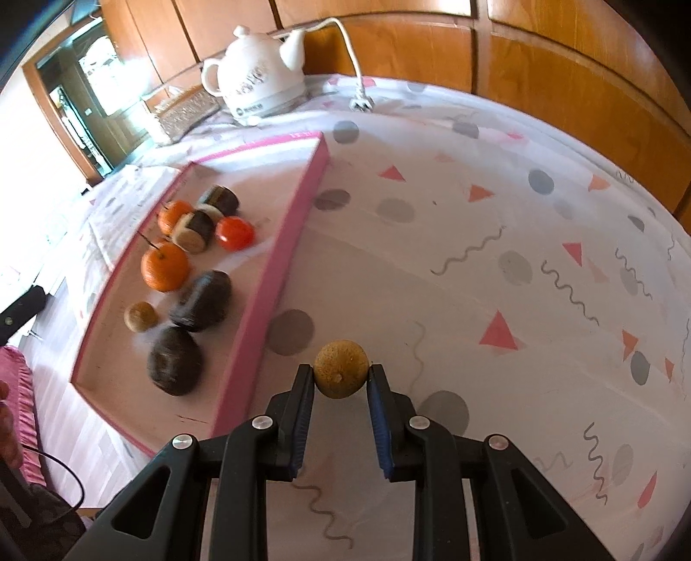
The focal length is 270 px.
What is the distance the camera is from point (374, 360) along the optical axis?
148mm

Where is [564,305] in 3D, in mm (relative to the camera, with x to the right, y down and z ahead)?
(165, 3, 143)

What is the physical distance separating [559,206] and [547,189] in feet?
0.07

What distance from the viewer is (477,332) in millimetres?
147

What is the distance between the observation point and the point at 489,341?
0.467ft

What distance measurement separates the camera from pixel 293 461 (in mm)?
66

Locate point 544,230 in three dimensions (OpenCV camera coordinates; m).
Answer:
(0.179, -0.062, 0.176)

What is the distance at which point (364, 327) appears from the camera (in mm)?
159

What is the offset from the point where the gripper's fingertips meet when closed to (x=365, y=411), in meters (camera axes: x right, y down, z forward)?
(0.013, 0.023, 0.005)

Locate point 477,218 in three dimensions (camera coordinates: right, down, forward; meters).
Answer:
(0.113, -0.069, 0.190)

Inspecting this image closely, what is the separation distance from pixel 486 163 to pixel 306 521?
1.077 feet

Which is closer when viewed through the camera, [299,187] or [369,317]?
[369,317]

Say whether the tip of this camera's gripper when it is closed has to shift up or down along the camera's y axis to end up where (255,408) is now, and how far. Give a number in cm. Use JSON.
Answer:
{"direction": "down", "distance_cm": 2.7}

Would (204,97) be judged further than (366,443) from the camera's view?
Yes

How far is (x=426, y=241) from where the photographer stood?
0.18m

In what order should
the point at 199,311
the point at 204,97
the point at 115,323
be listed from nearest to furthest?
1. the point at 199,311
2. the point at 115,323
3. the point at 204,97

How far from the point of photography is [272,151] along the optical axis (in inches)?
10.00

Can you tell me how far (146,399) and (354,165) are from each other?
279 millimetres

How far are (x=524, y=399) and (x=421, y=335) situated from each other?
0.08 m

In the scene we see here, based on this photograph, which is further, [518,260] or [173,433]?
[518,260]

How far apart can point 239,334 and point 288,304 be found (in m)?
0.05

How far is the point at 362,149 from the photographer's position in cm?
25.1

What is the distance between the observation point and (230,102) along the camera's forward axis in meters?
0.34

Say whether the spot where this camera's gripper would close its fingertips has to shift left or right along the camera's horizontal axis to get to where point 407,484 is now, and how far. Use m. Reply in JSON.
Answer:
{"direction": "right", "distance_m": 0.034}

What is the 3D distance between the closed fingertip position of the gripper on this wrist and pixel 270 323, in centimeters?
6.4

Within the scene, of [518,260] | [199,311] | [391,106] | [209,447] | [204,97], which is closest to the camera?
[209,447]
